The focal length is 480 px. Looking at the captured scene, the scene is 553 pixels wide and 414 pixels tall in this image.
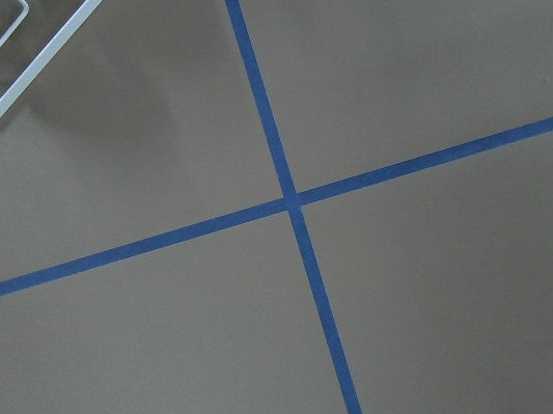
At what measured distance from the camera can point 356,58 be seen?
35.5 centimetres

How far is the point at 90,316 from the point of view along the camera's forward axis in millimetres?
365

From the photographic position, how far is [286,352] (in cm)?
35.9

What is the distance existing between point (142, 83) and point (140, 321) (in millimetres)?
178

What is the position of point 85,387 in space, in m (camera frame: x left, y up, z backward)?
(0.143, -0.135, -0.365)

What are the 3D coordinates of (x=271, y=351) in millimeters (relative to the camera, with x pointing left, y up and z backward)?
(4, -107, -360)

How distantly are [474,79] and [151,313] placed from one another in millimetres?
295

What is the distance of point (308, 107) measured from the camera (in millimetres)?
357

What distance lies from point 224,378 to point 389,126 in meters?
0.223

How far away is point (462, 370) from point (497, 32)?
0.820 ft

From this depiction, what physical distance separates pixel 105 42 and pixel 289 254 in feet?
0.694

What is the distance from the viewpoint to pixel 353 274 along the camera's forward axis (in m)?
0.357

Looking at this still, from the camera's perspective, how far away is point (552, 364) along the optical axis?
0.352m

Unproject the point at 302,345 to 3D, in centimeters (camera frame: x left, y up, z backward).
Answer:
(-1.9, -10.2, -35.9)

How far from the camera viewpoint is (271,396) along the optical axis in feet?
1.181

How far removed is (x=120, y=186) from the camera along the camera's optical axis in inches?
14.29

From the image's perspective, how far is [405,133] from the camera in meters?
0.354

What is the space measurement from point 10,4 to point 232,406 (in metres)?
0.345
